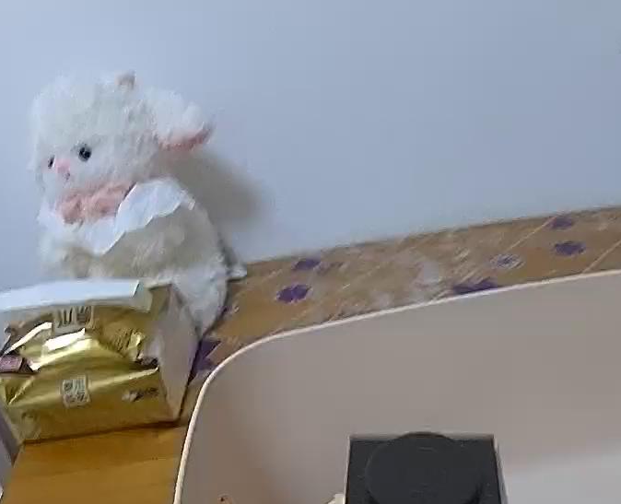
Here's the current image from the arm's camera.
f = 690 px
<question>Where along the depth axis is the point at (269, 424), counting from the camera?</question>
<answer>31.0cm</answer>
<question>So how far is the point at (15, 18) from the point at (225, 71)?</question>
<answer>20.6cm</answer>
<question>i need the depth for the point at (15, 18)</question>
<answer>56.8cm</answer>
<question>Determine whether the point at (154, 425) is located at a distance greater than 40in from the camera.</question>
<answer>no</answer>
